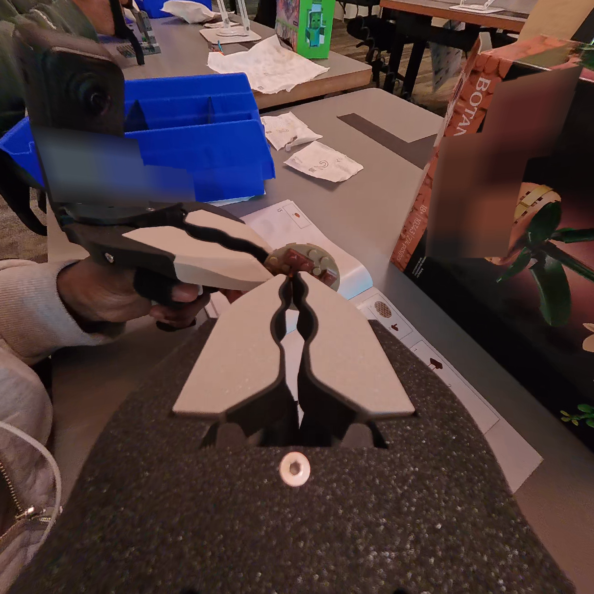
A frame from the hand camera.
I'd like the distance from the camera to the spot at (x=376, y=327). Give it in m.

0.091

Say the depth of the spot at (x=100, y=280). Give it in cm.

18.2

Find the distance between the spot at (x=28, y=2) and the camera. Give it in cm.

49.4

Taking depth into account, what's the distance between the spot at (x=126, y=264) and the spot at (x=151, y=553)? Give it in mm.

135

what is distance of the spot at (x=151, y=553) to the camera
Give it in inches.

1.6

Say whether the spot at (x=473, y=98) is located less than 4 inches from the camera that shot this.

No

